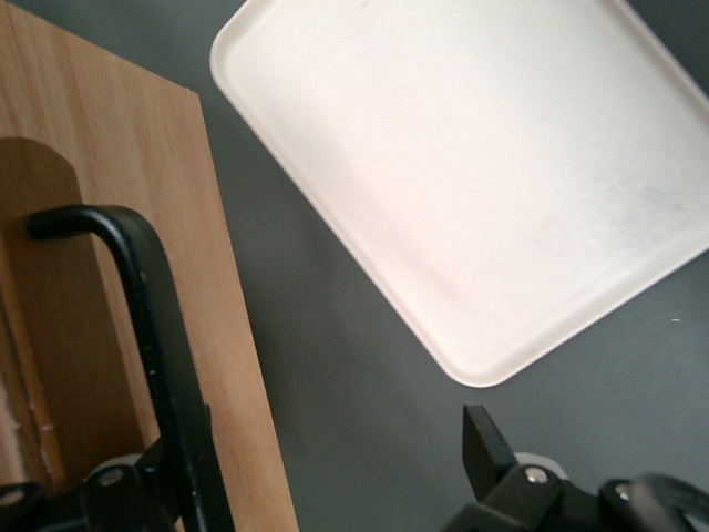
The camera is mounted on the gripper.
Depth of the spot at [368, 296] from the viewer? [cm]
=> 38 centimetres or so.
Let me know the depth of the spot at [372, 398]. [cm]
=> Estimated at 39 centimetres.
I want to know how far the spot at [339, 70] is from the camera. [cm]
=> I'd estimate 36 centimetres.
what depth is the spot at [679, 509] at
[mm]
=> About 85 millimetres.
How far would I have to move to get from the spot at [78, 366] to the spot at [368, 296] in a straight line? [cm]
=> About 27 centimetres.
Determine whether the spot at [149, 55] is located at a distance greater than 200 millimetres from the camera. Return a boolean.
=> true
